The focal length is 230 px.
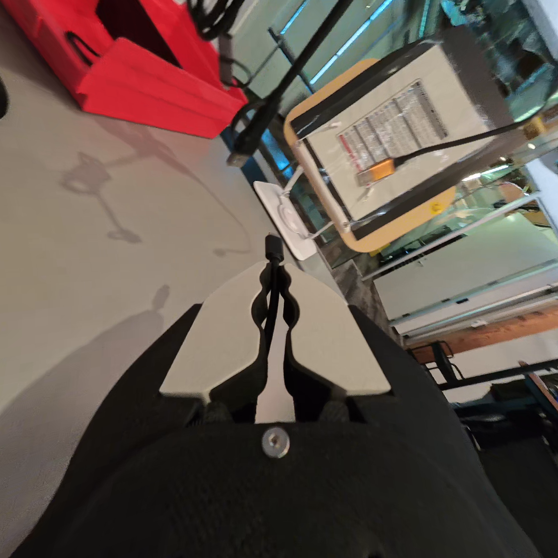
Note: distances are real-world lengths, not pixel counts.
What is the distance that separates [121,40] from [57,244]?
0.682ft

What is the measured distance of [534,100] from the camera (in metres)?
2.866

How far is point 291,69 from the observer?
0.410ft

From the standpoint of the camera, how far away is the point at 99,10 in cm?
35.2

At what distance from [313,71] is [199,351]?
5.957 meters

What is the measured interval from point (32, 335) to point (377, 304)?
447.2 centimetres

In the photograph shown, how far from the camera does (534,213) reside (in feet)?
11.235

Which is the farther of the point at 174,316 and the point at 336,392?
the point at 174,316

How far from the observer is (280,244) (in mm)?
154

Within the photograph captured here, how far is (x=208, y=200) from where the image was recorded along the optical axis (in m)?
0.393

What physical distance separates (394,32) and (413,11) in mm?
363

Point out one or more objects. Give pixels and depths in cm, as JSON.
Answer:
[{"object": "orange plug", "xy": [381, 171], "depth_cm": 47.2}, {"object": "red bin", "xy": [145, 72], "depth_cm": 27.2}, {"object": "grey table", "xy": [121, 271], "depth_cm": 23.2}]

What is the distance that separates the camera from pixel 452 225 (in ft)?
13.634

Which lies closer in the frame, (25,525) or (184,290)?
(25,525)

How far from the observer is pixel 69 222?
8.48 inches

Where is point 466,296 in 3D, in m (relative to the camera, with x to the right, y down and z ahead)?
(2.829, 0.269, 3.525)

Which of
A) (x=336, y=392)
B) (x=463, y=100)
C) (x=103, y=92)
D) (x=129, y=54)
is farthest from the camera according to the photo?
(x=463, y=100)

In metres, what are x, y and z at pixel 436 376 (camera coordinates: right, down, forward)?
(2.479, 1.544, 3.695)
